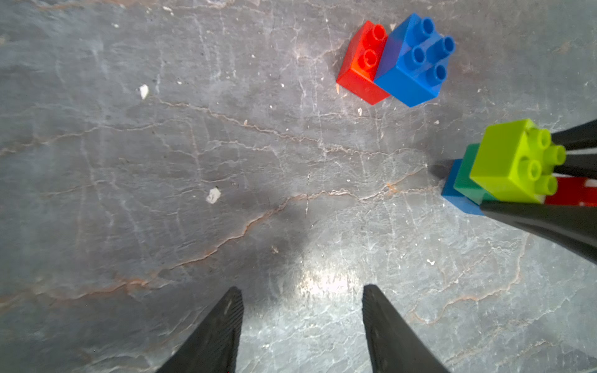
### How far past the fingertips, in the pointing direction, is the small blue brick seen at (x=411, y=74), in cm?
6.0 centimeters.

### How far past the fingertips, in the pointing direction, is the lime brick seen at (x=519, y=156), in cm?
4.2 centimeters.

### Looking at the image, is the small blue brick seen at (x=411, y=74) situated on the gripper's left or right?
Right.

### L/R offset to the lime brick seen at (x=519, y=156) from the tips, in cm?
Right 11.7 centimeters.

